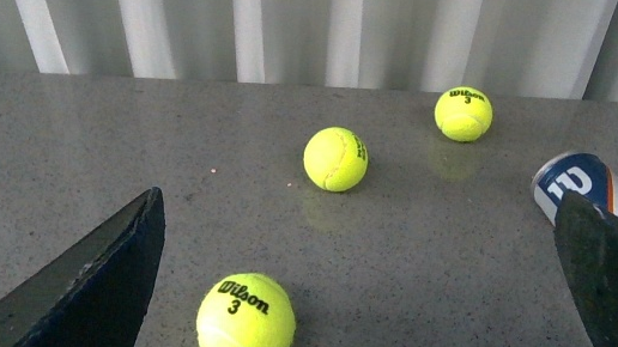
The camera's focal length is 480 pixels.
The camera sees the can located at (580,172) at a depth of 0.420 m.
In the left-right direction, the can located at (580,172) is displaced from the claw by 0.229 m right.
